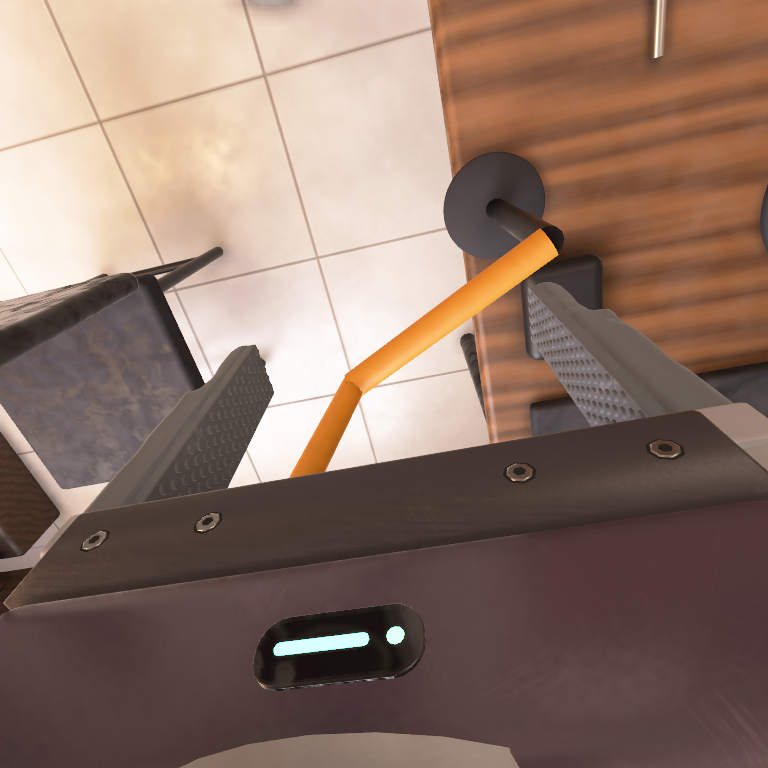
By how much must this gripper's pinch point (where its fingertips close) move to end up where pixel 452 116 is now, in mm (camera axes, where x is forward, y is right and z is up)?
(316, 72, 281)

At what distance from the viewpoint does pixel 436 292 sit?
4.417ft

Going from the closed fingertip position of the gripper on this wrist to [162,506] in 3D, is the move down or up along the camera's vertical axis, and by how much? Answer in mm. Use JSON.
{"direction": "down", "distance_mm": 39}

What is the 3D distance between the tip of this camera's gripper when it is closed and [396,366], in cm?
20.3

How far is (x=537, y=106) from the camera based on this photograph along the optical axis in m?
0.493

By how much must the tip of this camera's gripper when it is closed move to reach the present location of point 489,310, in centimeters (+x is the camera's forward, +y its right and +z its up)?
(41.7, 13.8, 8.1)

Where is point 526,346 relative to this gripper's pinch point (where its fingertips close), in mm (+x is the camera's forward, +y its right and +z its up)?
(419, 187, 33)

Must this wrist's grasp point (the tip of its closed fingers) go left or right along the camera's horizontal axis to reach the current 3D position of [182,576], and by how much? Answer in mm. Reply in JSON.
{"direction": "left", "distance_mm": 33}

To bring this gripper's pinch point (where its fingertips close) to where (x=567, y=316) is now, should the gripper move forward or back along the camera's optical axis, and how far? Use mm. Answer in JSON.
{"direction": "back", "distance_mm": 45}

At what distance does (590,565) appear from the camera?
0.166ft

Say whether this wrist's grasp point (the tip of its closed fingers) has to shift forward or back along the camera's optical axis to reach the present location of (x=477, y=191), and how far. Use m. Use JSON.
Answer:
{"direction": "forward", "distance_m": 0.335}

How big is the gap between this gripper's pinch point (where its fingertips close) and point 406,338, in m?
0.195

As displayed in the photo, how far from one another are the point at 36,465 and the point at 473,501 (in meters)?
2.108

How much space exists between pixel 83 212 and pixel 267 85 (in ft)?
2.062

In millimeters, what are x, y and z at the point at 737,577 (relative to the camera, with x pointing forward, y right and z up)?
(46, 36, -20)

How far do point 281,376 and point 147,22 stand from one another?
956mm

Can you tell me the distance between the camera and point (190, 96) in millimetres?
1126

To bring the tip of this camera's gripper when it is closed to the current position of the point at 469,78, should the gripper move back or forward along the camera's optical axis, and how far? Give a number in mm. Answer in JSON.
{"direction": "forward", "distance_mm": 298}

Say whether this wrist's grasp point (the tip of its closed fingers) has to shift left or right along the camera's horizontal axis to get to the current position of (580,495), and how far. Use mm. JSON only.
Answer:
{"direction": "right", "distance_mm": 23}

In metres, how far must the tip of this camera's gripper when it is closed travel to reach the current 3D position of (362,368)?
0.210
